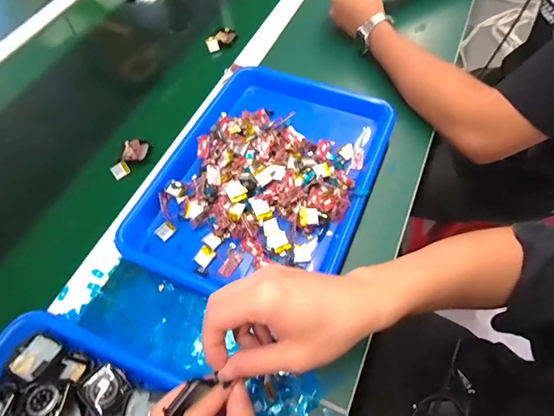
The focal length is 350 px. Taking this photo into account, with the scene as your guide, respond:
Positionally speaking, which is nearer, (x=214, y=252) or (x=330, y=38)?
(x=214, y=252)

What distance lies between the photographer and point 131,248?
1.319ft

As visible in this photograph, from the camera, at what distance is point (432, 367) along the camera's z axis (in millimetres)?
538

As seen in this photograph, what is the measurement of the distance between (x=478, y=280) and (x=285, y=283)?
17.9cm

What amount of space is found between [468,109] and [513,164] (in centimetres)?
23.7

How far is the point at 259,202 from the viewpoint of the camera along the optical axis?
42.5 cm

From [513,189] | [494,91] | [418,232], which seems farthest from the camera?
[418,232]

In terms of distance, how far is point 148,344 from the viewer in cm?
36.6

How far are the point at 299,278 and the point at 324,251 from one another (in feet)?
0.50

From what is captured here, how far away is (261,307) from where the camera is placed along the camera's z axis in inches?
9.40

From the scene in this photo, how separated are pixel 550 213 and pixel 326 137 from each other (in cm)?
43.3

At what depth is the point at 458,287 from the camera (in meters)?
0.29

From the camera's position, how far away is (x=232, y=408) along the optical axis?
0.26 metres

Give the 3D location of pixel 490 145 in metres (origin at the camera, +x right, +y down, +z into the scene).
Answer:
(0.266, -0.077, 0.420)

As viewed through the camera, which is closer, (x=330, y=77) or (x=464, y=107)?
(x=464, y=107)

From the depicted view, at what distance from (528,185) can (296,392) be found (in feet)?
1.75

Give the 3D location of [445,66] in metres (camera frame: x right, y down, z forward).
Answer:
(0.224, -0.188, 0.451)

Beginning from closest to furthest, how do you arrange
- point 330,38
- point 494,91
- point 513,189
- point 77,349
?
point 77,349
point 494,91
point 513,189
point 330,38

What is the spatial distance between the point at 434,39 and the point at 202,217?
710mm

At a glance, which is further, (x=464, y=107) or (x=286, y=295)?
(x=464, y=107)

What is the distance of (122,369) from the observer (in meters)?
0.34

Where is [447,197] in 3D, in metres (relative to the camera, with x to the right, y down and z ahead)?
(0.355, -0.022, 0.704)

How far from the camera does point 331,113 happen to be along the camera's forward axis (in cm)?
50.9
